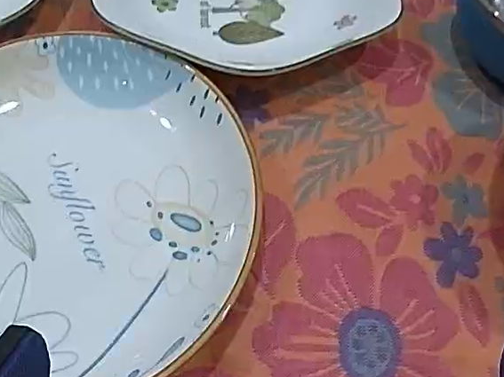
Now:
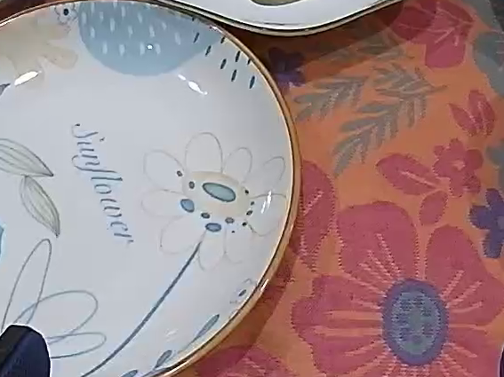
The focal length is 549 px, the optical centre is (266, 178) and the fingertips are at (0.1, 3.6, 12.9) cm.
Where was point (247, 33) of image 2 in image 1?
[216, 72]
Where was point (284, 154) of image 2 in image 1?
[248, 188]
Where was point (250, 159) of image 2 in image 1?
[216, 192]
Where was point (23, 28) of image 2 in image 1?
[4, 59]
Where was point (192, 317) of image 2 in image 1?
[159, 339]
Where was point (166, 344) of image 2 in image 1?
[134, 364]
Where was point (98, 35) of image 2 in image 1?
[74, 68]
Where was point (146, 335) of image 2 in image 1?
[115, 355]
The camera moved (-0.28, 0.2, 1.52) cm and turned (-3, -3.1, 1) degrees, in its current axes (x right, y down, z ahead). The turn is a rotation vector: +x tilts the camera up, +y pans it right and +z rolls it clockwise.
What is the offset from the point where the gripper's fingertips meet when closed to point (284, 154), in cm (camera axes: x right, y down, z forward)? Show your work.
In image 1: (248, 188)
Lens distortion: small
Without the rotation = (248, 188) rotated by (3, 3.1, -1) degrees = (278, 159)
Disparity in x = 278 - 284 = -6 px, too small to triangulate
Estimated depth ≈ 22.9 cm
Right of the camera = (x - centre x) · depth / focal length = (284 - 266) · 22.9 / 549 = 0.8 cm
Down from the camera = (y - centre y) · depth / focal length = (154 - 178) · 22.9 / 549 = -1.0 cm
Offset = (right, down, depth) - fingertips = (0.8, -1.0, 22.9) - (0.1, 3.6, 12.9) = (0.7, -4.6, 10.0) cm
Between the fingers? no
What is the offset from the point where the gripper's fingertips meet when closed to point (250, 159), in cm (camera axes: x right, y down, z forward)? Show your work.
In image 1: (216, 192)
Lens distortion: small
Without the rotation = (216, 192) rotated by (3, 3.1, -1) degrees = (246, 164)
Disparity in y = 164 - 159 = 5 px, too small to triangulate
Estimated depth ≈ 24.3 cm
Right of the camera = (x - centre x) · depth / focal length = (250 - 266) · 24.3 / 549 = -0.7 cm
Down from the camera = (y - centre y) · depth / focal length = (159 - 178) · 24.3 / 549 = -0.8 cm
Offset = (right, down, depth) - fingertips = (-0.7, -0.8, 24.3) - (0.1, 3.6, 12.9) = (-0.8, -4.4, 11.4) cm
Between the fingers? no
